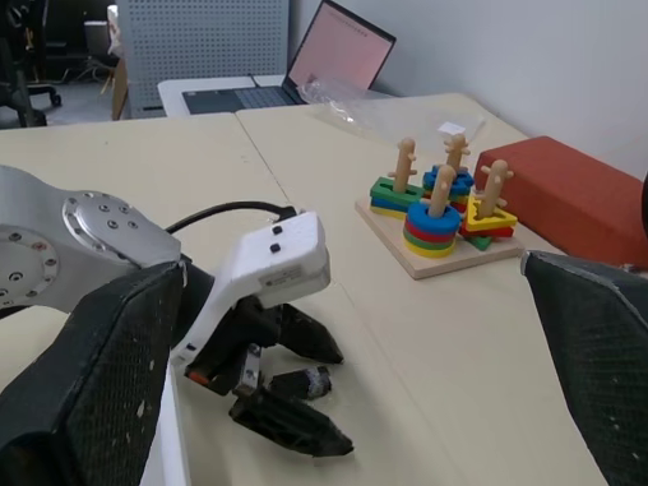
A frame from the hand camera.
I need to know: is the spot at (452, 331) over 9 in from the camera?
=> yes
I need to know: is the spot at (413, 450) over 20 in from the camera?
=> no
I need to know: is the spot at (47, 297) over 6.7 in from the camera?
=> yes
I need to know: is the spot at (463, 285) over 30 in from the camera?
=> no
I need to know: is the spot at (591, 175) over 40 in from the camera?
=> no
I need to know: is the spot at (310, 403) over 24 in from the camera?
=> no
